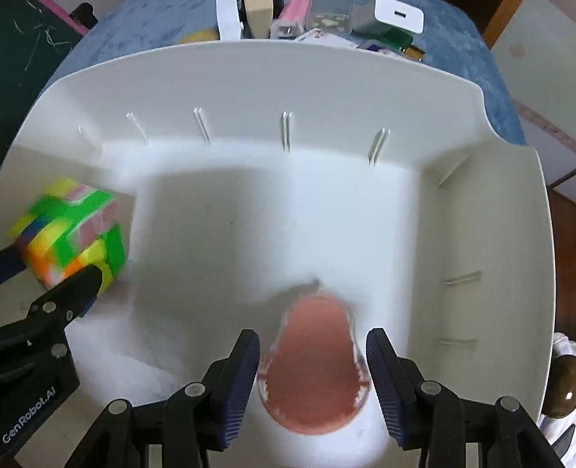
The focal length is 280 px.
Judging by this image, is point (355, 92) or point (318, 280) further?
point (318, 280)

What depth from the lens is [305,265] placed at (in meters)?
0.159

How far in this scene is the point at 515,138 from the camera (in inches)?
7.36

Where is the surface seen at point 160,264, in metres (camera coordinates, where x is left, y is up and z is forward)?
(0.082, -0.018, 0.163)

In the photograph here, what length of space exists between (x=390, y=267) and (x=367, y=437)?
0.349 ft

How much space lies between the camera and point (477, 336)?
108 millimetres

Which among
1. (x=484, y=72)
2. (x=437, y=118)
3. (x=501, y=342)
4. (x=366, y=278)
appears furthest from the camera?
(x=484, y=72)

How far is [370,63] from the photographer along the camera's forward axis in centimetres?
10.5

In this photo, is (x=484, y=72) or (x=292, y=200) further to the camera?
(x=484, y=72)

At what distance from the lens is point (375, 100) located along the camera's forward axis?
0.127m

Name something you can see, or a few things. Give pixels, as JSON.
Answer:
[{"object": "pink clear-shelled case", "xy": [314, 365]}]

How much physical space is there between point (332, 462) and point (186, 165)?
21.8cm

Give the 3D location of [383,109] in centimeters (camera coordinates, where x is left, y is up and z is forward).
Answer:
(-4.9, 6.8, 13.1)

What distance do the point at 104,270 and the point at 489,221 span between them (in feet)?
0.704

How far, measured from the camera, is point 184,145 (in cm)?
18.8

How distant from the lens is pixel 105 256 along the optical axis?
0.440ft

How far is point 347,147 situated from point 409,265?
8.4 cm

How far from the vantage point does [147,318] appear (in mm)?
153
